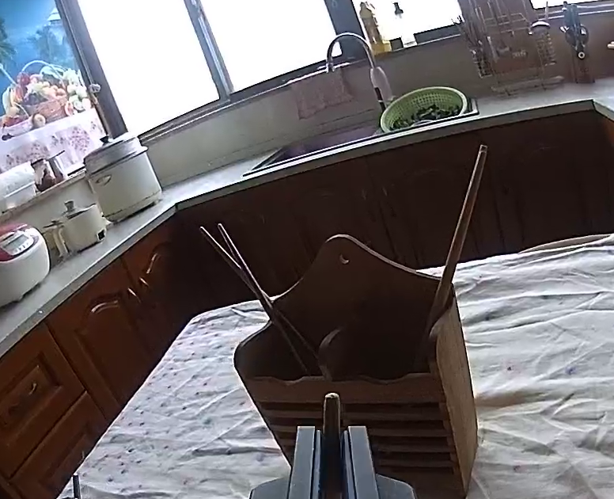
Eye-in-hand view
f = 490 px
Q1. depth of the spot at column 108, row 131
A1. Close to 2.47 m.

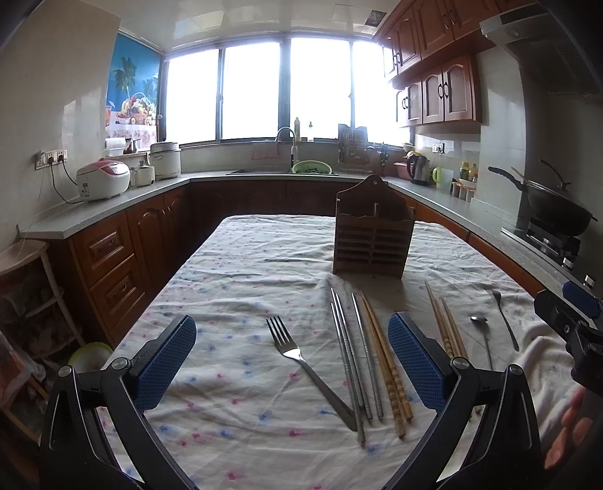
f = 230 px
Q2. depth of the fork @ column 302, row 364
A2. Close to 0.24 m.

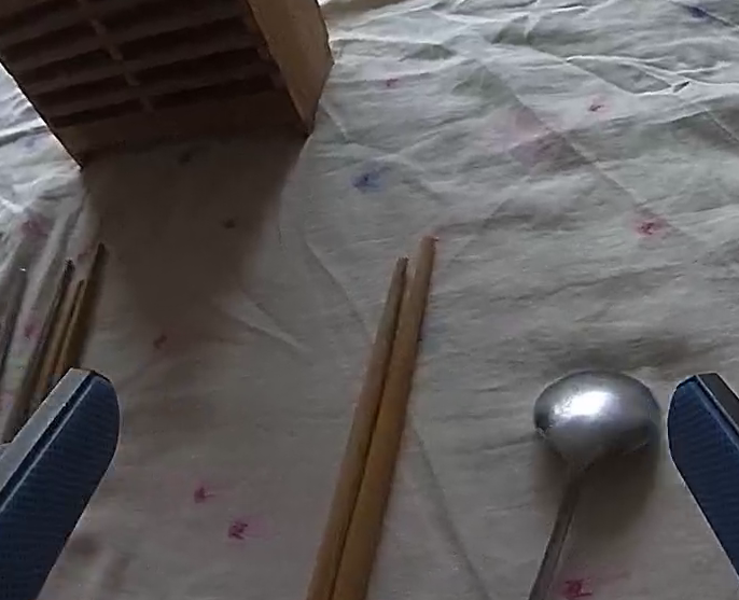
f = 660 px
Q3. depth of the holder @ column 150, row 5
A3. Close to 0.24 m.

